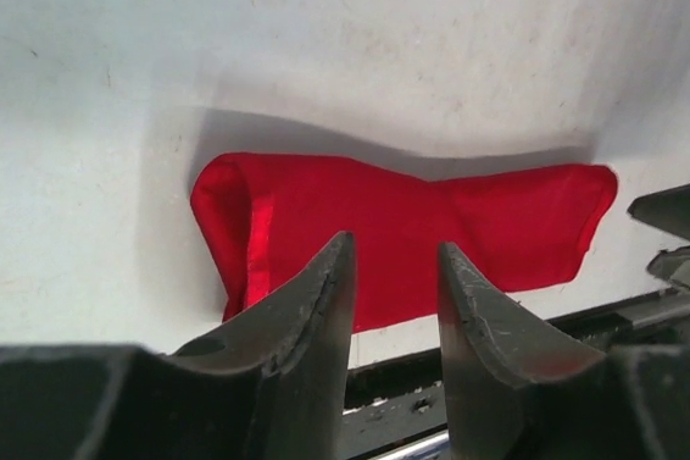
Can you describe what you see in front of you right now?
A piece of red fabric, folded over at its left end, lies on a pale, slightly marked surface. My two dark gripper fingers reach in from the bottom of the view, and another dark object pokes in at the right edge. A dark strip runs along the lower right, beyond the edge of the pale surface.
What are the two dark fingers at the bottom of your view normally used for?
Gripping and picking up objects
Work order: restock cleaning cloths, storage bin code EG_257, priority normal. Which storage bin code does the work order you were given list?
The work order lists storage bin code EG_257.
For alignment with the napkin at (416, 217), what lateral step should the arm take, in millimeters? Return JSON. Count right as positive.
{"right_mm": 10}
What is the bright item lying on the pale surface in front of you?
A folded red cloth
